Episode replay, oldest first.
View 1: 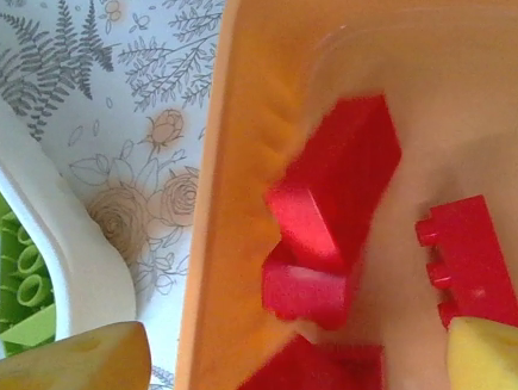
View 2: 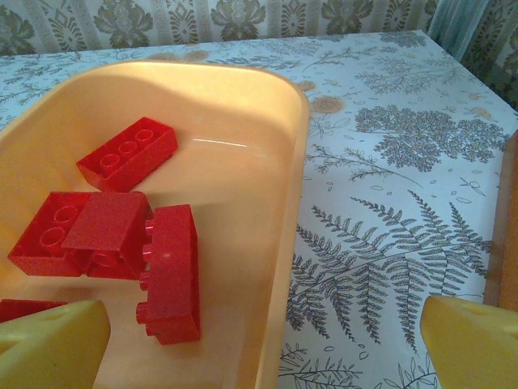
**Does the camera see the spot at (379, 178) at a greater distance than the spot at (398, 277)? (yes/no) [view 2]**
yes

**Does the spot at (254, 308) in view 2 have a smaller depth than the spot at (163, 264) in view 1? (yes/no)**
yes

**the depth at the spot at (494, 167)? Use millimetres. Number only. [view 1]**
187

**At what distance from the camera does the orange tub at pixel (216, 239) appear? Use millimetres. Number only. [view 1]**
162

